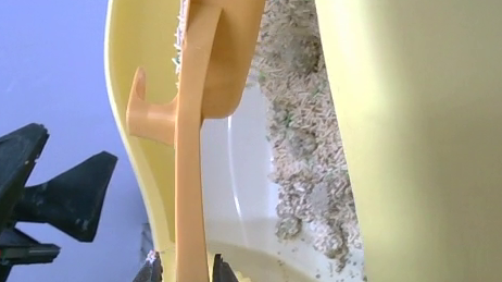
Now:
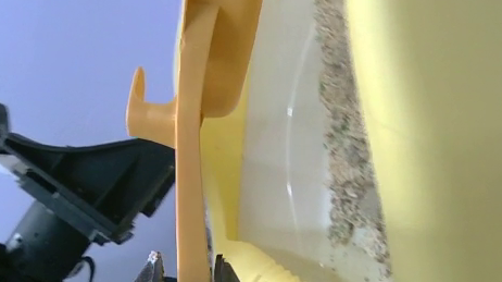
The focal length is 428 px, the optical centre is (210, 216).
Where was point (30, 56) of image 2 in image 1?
out of view
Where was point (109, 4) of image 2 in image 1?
out of view
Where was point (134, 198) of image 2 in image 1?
moved
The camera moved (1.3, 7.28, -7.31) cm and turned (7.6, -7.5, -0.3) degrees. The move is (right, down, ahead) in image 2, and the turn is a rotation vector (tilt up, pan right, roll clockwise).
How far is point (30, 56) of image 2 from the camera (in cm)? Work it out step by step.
Match in image 1: out of view, so can't triangulate
Depth ~ 68.5 cm
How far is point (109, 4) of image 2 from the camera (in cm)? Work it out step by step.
Match in image 1: out of view, so can't triangulate
Depth ~ 70.6 cm
